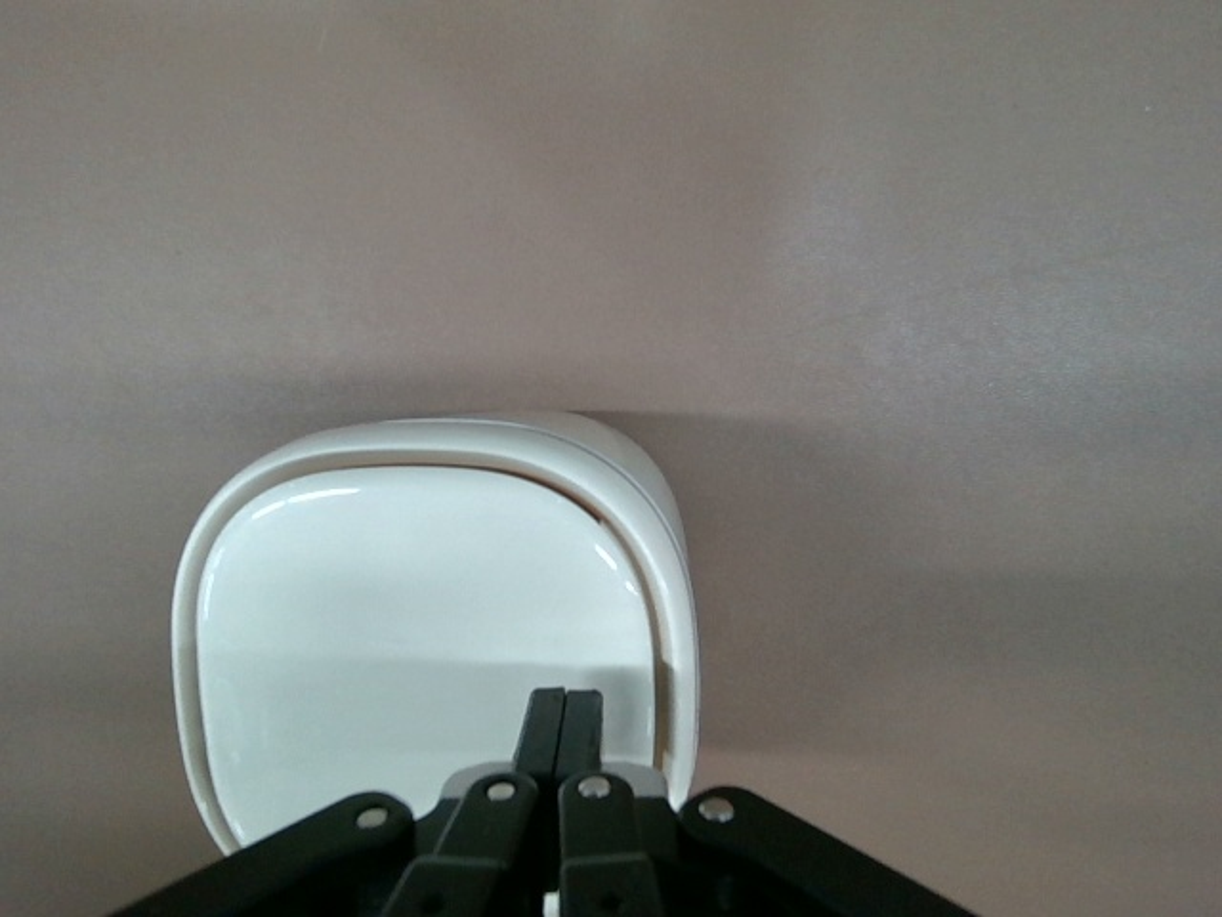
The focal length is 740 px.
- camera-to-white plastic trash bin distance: 0.177 metres
